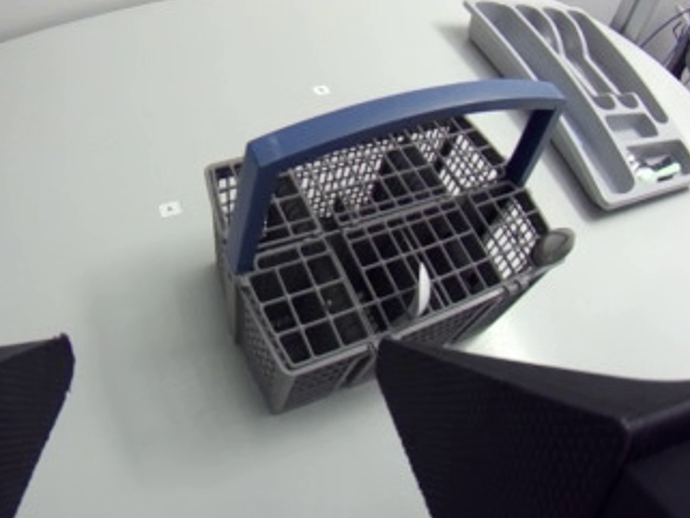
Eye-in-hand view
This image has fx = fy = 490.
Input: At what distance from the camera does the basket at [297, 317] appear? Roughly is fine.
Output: approx. 26 centimeters
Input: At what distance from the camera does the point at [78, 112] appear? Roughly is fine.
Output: approx. 46 centimeters
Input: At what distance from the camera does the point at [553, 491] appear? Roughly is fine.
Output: approx. 5 centimeters
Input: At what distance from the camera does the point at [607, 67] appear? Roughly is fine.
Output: approx. 71 centimeters
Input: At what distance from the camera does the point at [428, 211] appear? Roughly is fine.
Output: approx. 32 centimeters
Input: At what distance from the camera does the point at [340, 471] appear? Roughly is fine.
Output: approx. 34 centimeters
